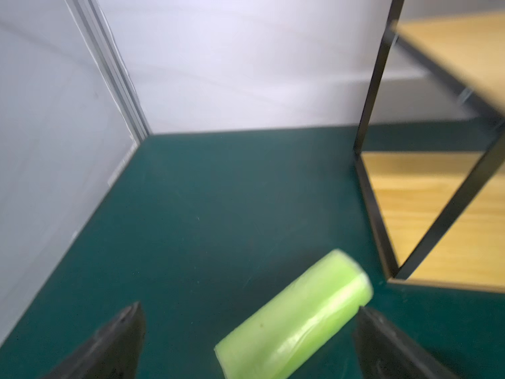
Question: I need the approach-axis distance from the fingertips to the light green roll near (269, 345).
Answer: 41 mm

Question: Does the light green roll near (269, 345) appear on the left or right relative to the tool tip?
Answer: Right

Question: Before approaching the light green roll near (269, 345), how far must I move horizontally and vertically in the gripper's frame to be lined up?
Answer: Right 15 mm and down 84 mm

